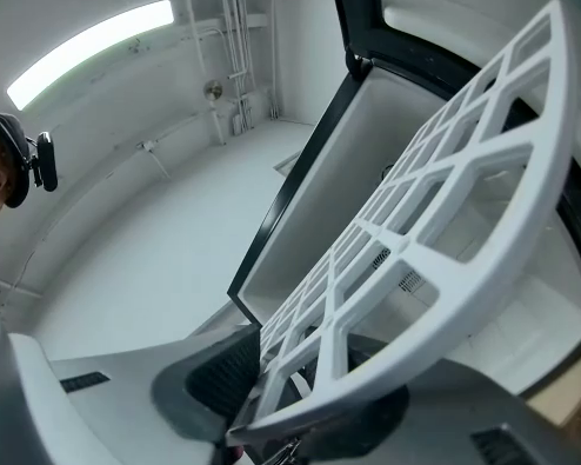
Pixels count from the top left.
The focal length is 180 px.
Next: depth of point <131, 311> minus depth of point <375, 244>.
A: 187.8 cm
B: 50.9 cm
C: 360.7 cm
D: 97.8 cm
D

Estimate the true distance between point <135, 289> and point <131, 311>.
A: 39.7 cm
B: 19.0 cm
B

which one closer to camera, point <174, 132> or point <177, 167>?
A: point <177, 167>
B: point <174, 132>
B

